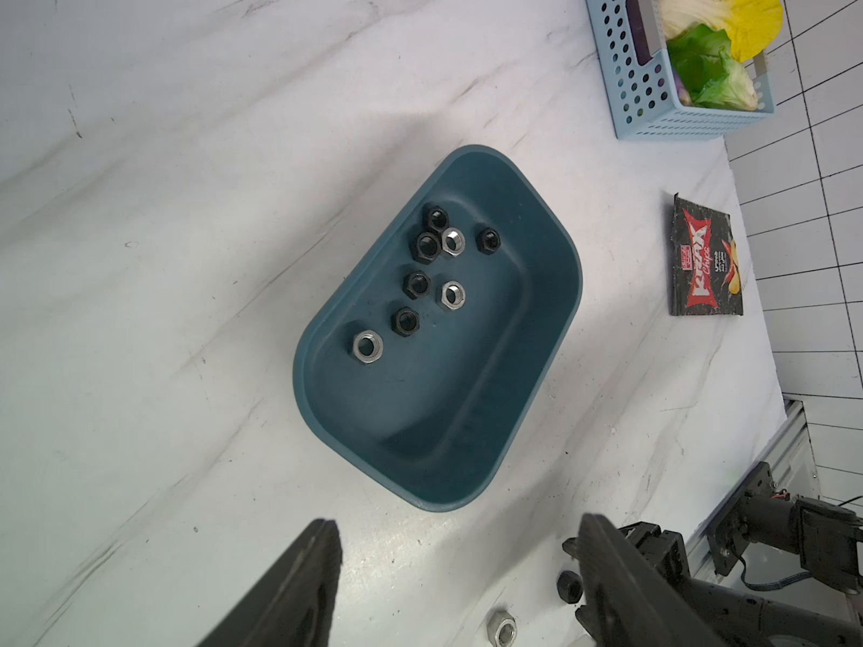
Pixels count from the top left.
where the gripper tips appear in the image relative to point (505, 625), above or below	above
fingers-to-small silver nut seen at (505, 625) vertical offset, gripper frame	29 centimetres down
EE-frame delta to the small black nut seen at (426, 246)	2 centimetres left, 0 centimetres up, 25 centimetres forward
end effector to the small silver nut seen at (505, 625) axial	12 centimetres
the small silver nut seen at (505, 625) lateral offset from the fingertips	5 centimetres right
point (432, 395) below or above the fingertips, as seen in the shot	above
